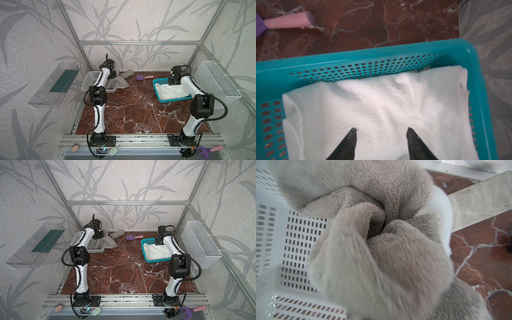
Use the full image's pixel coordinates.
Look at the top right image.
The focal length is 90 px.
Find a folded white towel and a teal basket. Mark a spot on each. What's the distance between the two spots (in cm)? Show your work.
Folded white towel: pixel (380, 103), depth ~ 19.3 cm
Teal basket: pixel (352, 58), depth ~ 12.8 cm
Offset in the image plane ~ 8.6 cm
Depth offset = 19.3 - 12.8 = 6.5 cm
Straight-line distance = sqrt(offset in the image plane**2 + depth offset**2) = sqrt(8.6**2 + 6.5**2) = 10.8 cm
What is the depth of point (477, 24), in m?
0.275
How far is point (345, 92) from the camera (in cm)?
18.5
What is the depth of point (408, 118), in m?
0.203
